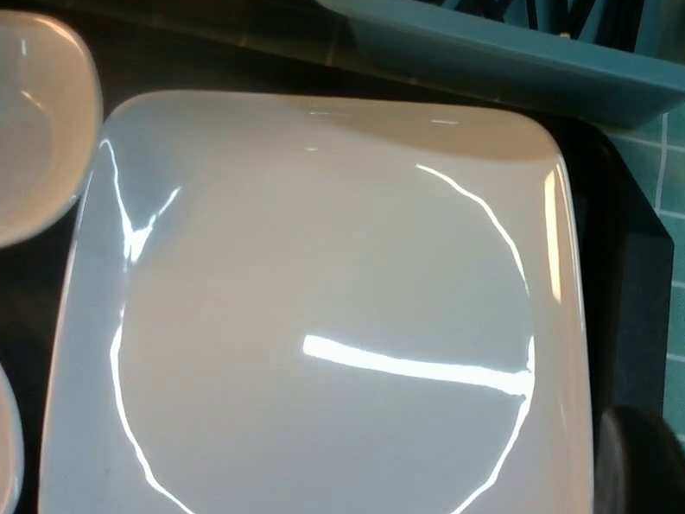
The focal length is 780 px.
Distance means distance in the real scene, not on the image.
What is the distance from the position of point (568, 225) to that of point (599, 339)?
59mm

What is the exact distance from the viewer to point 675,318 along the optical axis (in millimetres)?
397

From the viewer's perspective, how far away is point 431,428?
0.367 meters

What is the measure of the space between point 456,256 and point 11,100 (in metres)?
0.239

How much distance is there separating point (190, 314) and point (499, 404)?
0.154 meters

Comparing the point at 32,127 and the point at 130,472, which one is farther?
the point at 32,127

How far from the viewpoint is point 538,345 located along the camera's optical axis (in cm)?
37.7

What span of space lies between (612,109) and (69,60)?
0.898ft

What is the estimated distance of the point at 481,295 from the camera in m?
0.388

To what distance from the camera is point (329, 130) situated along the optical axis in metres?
0.410

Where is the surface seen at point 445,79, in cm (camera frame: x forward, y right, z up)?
(42.0, 5.5, 9.6)

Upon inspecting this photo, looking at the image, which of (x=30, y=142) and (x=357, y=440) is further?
(x=30, y=142)

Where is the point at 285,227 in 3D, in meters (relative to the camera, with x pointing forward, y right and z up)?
(0.399, -0.028, 0.015)

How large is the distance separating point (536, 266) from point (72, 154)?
232 mm

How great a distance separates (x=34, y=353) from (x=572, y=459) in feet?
0.829

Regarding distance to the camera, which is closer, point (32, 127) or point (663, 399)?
point (663, 399)

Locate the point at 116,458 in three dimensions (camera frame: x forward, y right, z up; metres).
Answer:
(0.361, -0.099, -0.089)

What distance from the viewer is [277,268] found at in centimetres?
39.3

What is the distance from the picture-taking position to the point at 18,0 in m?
0.443

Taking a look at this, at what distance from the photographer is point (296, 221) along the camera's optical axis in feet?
1.314

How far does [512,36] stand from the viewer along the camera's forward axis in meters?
0.344
